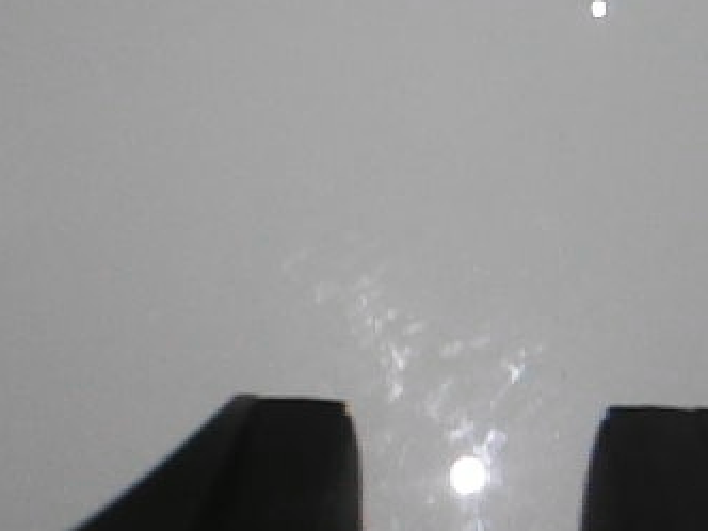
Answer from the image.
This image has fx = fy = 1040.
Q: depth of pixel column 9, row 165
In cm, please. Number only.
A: 59.0
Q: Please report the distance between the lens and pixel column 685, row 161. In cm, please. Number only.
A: 48.5
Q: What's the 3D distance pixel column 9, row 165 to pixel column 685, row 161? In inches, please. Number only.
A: 14.1
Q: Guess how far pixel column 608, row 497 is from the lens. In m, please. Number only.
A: 0.098
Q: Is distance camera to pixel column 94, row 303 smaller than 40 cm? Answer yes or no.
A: no
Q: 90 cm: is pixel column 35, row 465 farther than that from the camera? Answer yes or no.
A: no
